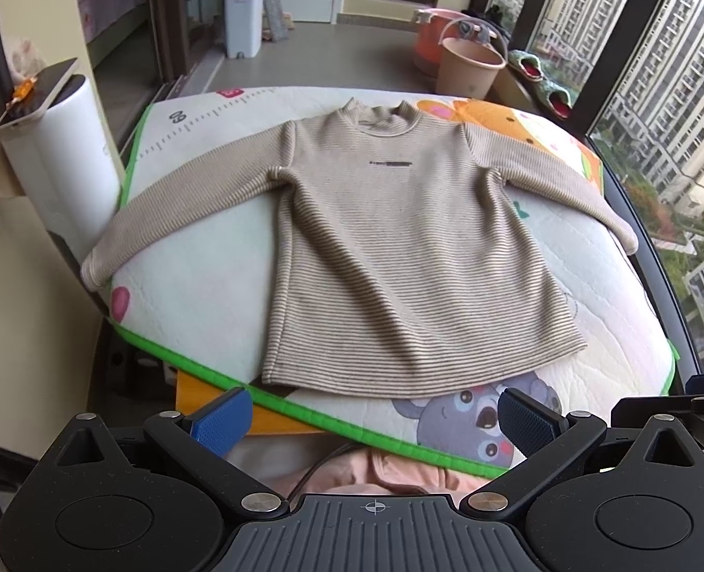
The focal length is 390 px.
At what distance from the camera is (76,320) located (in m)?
0.672

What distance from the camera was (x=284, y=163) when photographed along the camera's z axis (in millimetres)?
458

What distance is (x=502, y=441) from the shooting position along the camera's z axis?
323mm

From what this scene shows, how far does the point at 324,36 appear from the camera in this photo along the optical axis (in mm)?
1866

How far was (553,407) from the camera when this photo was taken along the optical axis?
0.342 m

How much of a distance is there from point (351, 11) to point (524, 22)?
43.00 inches

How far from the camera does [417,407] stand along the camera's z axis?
0.329m

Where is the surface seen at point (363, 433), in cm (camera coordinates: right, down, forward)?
(0.9, 12.7, 31.6)

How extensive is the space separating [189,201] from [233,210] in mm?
59

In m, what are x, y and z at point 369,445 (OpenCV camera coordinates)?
(0.014, 0.142, 0.322)

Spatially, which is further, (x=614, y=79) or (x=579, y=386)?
(x=614, y=79)

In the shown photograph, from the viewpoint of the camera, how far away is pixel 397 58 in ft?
5.842

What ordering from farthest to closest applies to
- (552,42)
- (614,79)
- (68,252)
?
(552,42) → (614,79) → (68,252)

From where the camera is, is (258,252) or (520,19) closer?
(258,252)

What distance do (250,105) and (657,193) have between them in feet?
3.764

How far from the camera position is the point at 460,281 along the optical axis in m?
0.406

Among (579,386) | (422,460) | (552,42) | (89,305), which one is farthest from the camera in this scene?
(552,42)

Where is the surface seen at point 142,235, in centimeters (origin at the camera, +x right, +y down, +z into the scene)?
(-24.3, -5.9, 39.7)

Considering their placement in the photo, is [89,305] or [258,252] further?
[89,305]

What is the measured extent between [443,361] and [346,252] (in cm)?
14.3

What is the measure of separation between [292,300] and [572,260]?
35.7 centimetres

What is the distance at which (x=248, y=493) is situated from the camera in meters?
0.064

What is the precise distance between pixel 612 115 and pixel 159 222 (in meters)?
1.383
